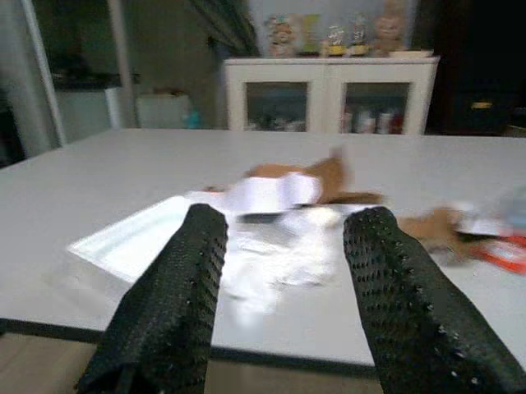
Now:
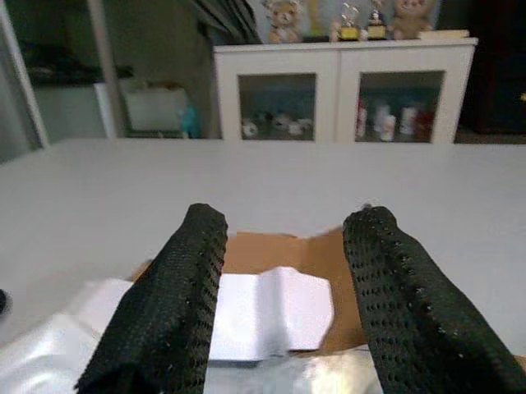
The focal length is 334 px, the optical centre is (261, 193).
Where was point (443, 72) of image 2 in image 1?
[412, 84]
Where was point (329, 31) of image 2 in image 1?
[319, 48]
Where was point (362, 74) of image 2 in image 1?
[346, 84]
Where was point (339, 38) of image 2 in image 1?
[327, 54]
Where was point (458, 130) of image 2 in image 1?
[425, 130]
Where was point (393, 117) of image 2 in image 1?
[372, 119]
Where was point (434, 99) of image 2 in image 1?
[404, 106]
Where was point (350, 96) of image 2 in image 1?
[336, 102]
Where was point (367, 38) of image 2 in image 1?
[350, 55]
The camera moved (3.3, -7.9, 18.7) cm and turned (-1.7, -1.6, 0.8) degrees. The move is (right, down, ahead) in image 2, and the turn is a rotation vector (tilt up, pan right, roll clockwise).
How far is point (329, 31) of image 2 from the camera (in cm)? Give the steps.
Match in image 1: (319, 48)
Lens distortion: small
Without the rotation = (319, 48) rotated by (1.7, 1.6, -0.8) degrees = (327, 34)
Parallax in y = 34 - 31 = 3 px, too small to triangulate
Depth by eye ~ 114.9 cm
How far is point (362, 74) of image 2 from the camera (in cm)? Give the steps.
Match in image 1: (346, 84)
Lens distortion: small
Without the rotation = (346, 84) rotated by (1.7, 1.6, -0.8) degrees = (355, 71)
Parallax in x = 355 - 362 = -7 px, too small to triangulate
Depth by eye ~ 95.6 cm
